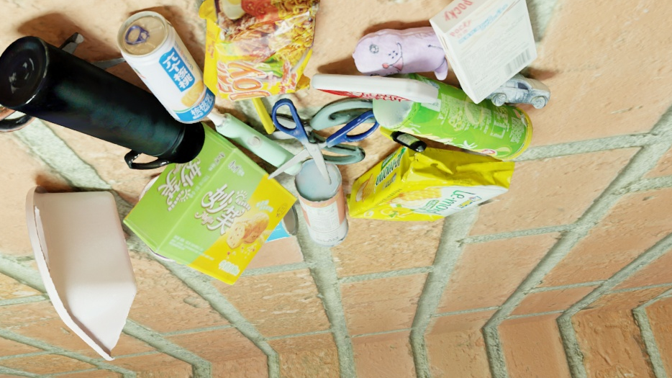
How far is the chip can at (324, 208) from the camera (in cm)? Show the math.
Opposite edges: (311, 159), (330, 246)
Actual size across the line of sight ~ 13.9 cm
Size in the image = sqrt((330 - 311)**2 + (246 - 159)**2) = 89 px
Focal length ~ 660 px
Depth = focal length * actual size / size in the image = 660 * 13.9 / 89 = 103.1 cm
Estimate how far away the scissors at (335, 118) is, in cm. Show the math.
Opposite edges: (273, 124), (376, 125)
Actual size across the line of sight ~ 13.4 cm
Size in the image = sqrt((376 - 273)**2 + (125 - 124)**2) = 103 px
Depth = focal length * actual size / size in the image = 660 * 13.4 / 103 = 85.9 cm
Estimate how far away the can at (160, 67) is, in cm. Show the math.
Opposite edges: (128, 17), (208, 114)
Actual size across the line of sight ~ 12.4 cm
Size in the image = sqrt((208 - 128)**2 + (114 - 17)**2) = 126 px
Depth = focal length * actual size / size in the image = 660 * 12.4 / 126 = 65.0 cm
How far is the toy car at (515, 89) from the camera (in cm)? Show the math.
Opposite edges: (489, 95), (549, 99)
Actual size across the line of sight ~ 7.1 cm
Size in the image = sqrt((549 - 489)**2 + (99 - 95)**2) = 60 px
Depth = focal length * actual size / size in the image = 660 * 7.1 / 60 = 78.1 cm
